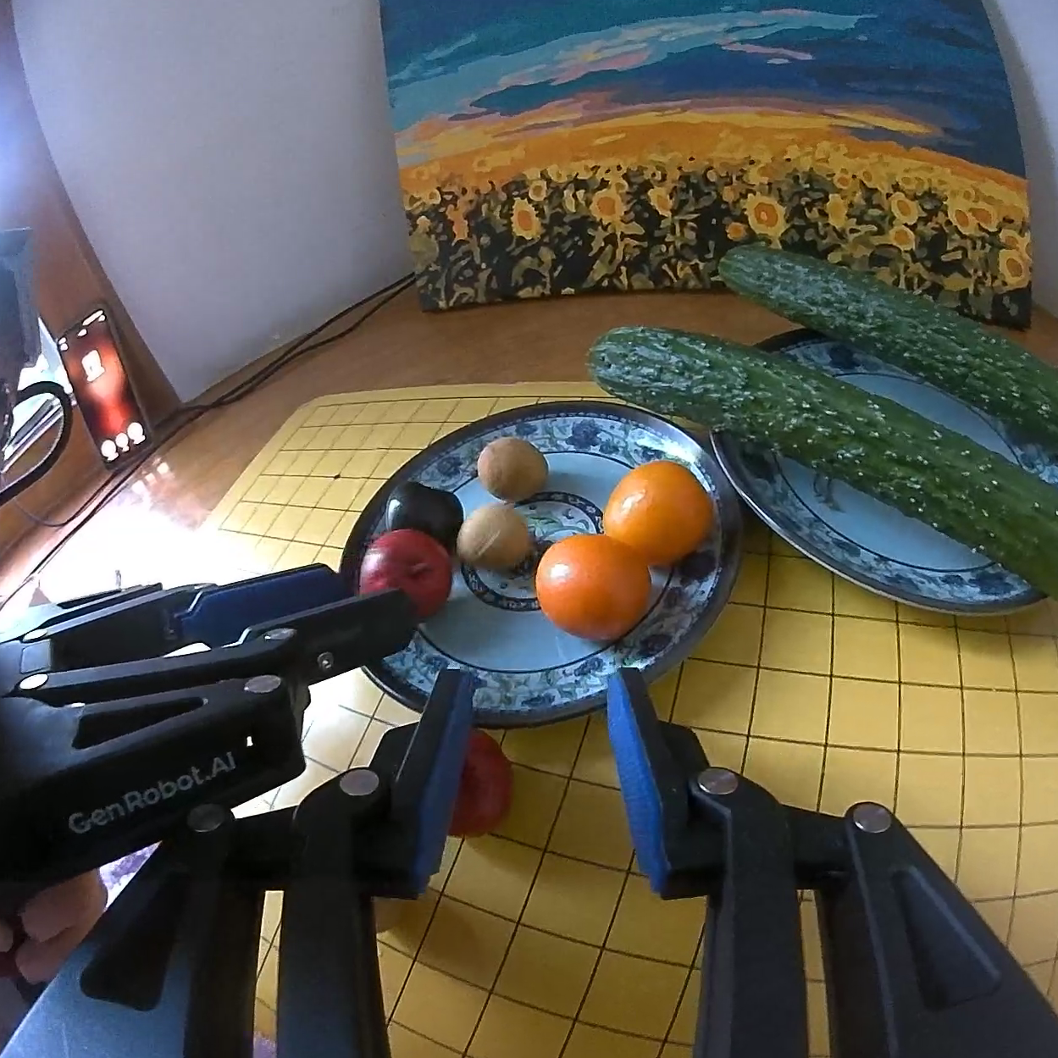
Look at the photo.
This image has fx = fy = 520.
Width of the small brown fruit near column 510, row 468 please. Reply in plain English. The real width of the small brown fruit near column 510, row 468 is roughly 26 mm.
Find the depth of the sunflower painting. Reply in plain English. The distance between the lens and the sunflower painting is 278 mm.
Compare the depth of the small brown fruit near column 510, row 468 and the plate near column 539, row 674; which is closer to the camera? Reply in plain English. Between the small brown fruit near column 510, row 468 and the plate near column 539, row 674, the one more in the foreground is the plate.
